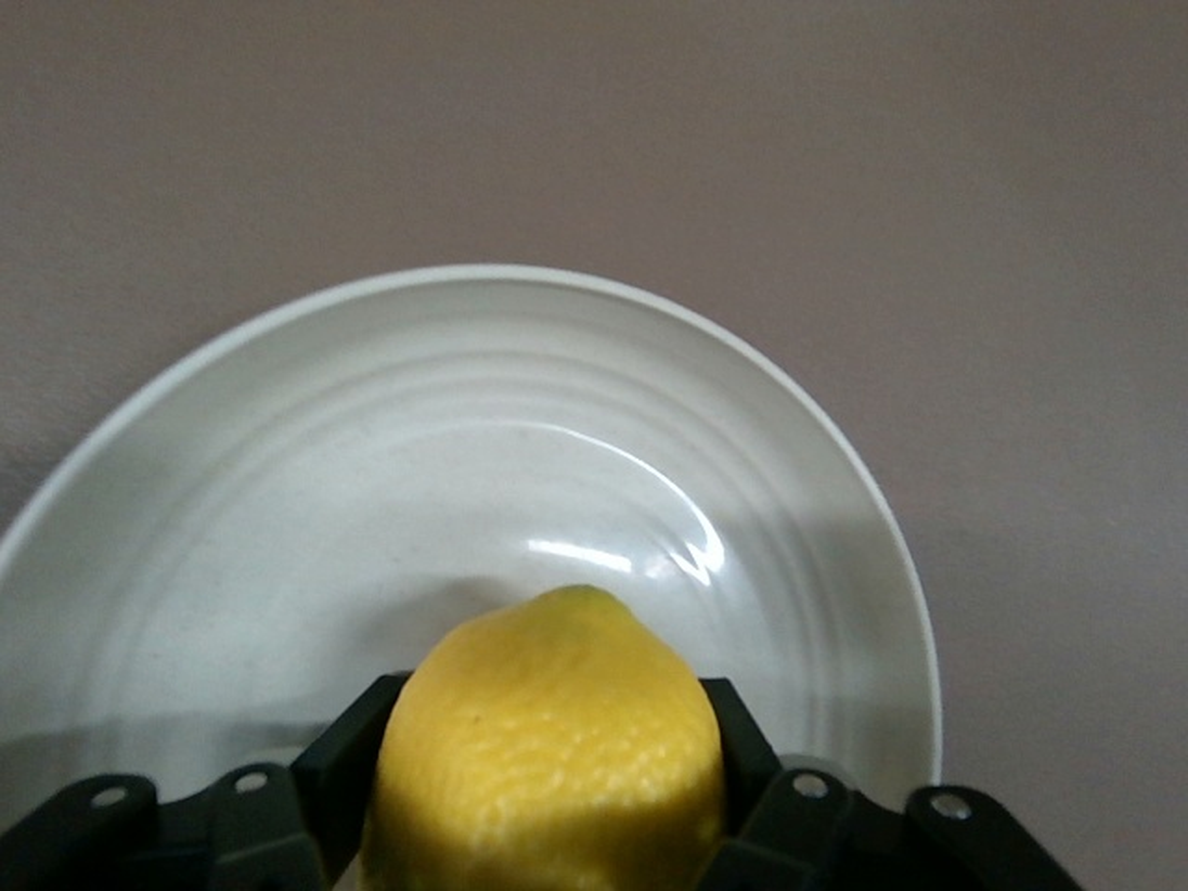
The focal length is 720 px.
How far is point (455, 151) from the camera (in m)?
0.167
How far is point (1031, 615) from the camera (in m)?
0.212
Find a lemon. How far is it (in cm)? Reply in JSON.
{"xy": [550, 756], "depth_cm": 10.8}
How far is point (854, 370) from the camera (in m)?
0.198
